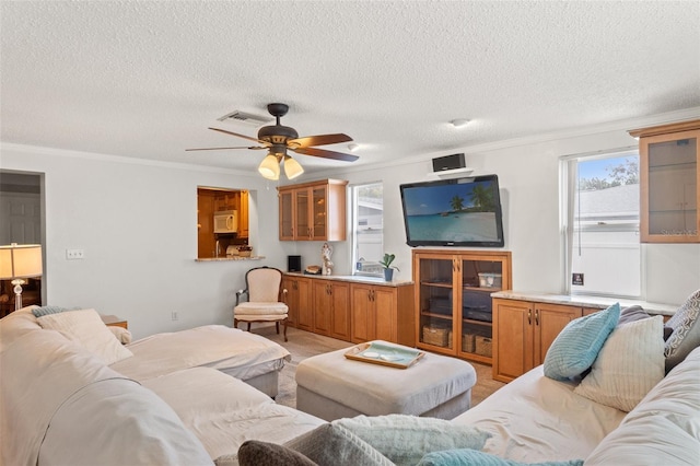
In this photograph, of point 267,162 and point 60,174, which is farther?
point 60,174

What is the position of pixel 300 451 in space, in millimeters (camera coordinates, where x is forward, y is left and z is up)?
(942, 120, -525)

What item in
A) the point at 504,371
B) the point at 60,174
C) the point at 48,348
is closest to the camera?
the point at 48,348

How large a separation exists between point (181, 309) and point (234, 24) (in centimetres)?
434

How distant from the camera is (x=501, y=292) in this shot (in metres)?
3.86

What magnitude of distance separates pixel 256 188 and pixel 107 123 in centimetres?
283

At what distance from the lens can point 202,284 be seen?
215 inches

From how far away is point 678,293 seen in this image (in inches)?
123

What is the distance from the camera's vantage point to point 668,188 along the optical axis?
2988 millimetres

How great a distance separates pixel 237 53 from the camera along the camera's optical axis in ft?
6.72

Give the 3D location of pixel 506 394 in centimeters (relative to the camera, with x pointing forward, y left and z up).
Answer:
(211, -85, -87)

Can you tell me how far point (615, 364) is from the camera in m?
1.98

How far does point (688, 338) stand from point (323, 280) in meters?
4.12

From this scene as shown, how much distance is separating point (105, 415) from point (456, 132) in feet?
11.5

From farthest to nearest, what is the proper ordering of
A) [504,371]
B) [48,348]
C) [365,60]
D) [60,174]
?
[60,174]
[504,371]
[365,60]
[48,348]

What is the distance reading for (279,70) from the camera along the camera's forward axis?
2268 millimetres

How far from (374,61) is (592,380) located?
2.06 m

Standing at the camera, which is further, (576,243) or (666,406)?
(576,243)

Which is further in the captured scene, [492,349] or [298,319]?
[298,319]

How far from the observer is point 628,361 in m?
1.96

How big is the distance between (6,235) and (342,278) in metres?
5.21

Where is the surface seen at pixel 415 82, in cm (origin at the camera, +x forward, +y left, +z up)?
(247, -41, 95)

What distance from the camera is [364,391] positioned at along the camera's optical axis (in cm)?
236
